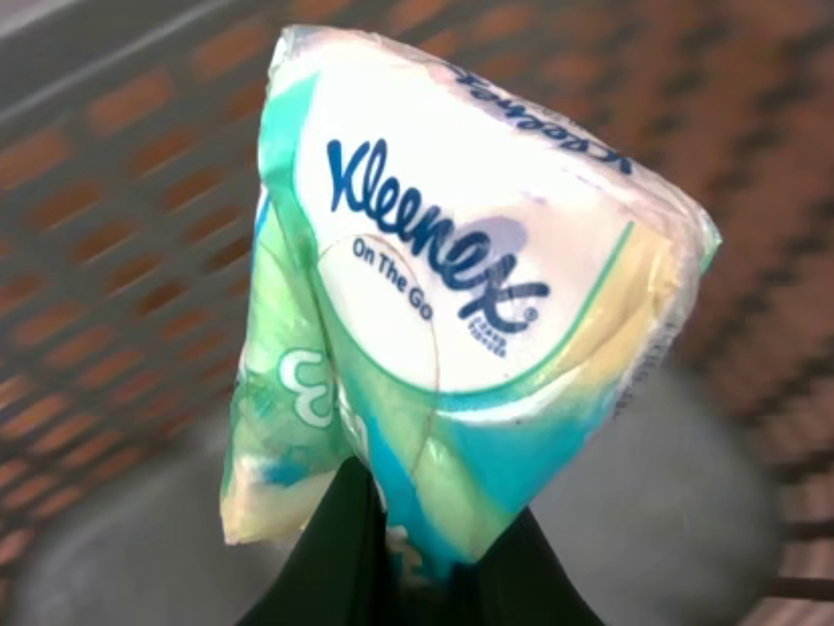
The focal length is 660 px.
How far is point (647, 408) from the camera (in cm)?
35.3
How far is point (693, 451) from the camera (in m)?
0.340
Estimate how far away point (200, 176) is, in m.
0.244
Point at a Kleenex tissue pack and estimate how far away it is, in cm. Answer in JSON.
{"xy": [483, 255], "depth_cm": 6.8}
